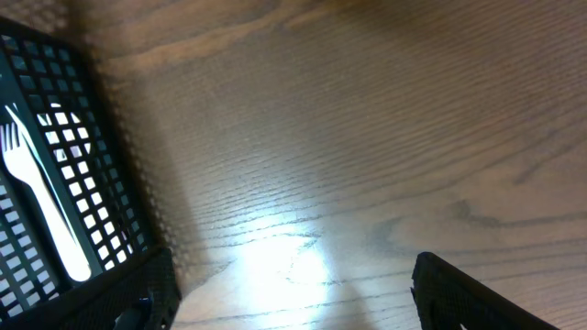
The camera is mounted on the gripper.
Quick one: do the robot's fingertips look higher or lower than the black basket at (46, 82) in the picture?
Lower.
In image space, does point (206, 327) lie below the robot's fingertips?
Yes.
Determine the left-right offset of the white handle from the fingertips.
210mm left.
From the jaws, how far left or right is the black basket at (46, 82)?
168mm left.
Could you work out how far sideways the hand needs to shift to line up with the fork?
241mm left.
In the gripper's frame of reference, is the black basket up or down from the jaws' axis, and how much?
38mm up.
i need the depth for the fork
261mm.
